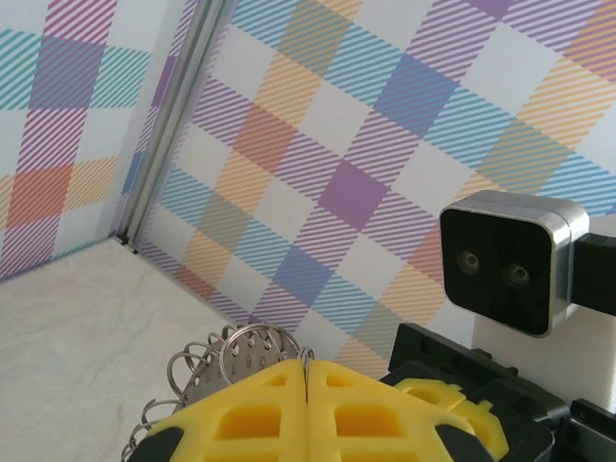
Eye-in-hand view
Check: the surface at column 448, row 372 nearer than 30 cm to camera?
Yes.
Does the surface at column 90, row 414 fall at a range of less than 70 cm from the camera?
Yes.
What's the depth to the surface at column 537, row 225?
12.1 cm.
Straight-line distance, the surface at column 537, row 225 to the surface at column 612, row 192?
54.0 cm.
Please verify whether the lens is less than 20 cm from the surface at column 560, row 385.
Yes.
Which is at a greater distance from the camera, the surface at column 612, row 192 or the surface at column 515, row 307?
The surface at column 612, row 192.
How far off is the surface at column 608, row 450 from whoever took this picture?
12.3 cm.
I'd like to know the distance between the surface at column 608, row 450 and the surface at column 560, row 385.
2.2 cm.
